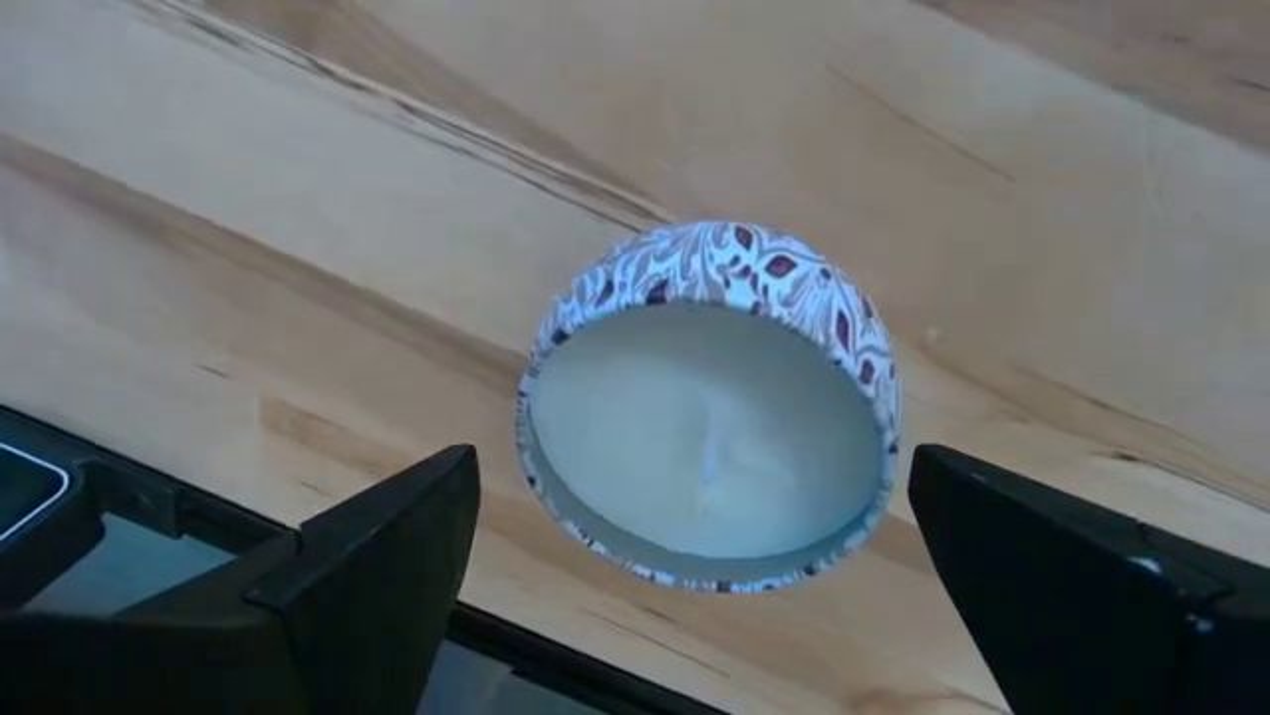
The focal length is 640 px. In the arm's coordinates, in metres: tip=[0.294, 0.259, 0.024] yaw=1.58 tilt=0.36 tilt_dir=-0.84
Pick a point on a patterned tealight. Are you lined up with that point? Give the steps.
Patterned tealight: at (707, 457)
Spot straight below the gripper: (710, 466)
Error right in the image ≈ 0.000 m
Error up in the image ≈ 0.001 m
Image right, in the arm's axes = (cos(yaw), sin(yaw)) = (cos(1.58), sin(1.58)) = (-0.009, 1.000)
Image up, in the arm's axes = (-sin(yaw), cos(yaw)) = (-1.000, -0.009)
Move = error right × image right + error up × image up = 0.000 × (-0.009, 1.000) + 0.001 × (-1.000, -0.009) = (-0.001, 0.000) m
New position = tip + move = (0.294, 0.259) + (-0.001, 0.000) = (0.293, 0.259) m
Length of the move = √((-0.001)² + 0.000²) = 0.001 m
Lined up (within 0.02 m)? 0.001 < 0.02, so yes
